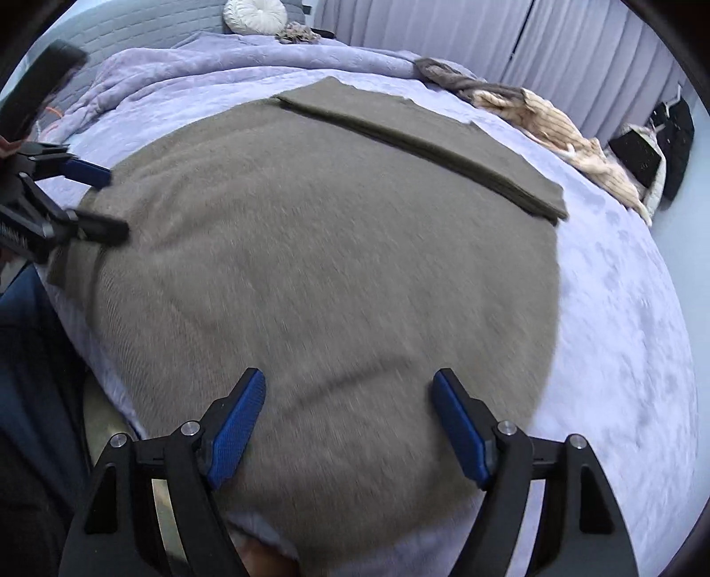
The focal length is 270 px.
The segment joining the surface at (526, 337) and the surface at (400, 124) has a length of 30.0 cm.
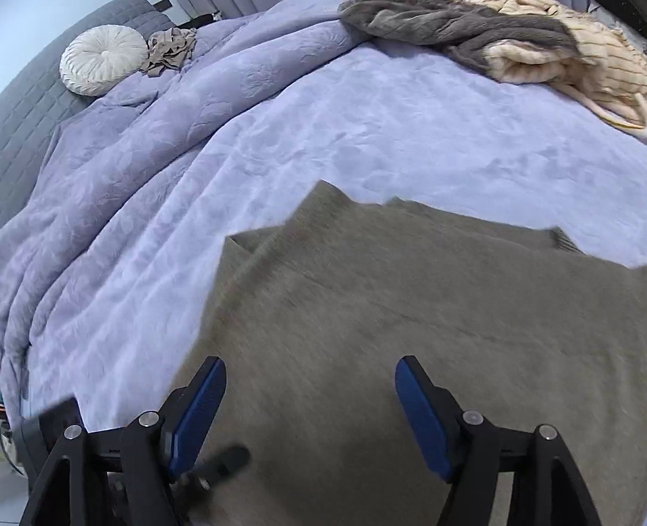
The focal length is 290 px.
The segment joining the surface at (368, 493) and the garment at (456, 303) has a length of 13.7 cm.
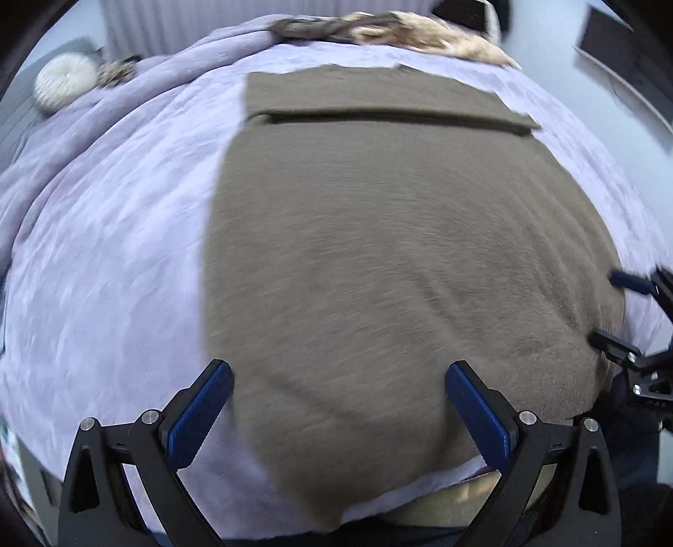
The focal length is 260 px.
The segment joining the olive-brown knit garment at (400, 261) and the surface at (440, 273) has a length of 2.6 cm.
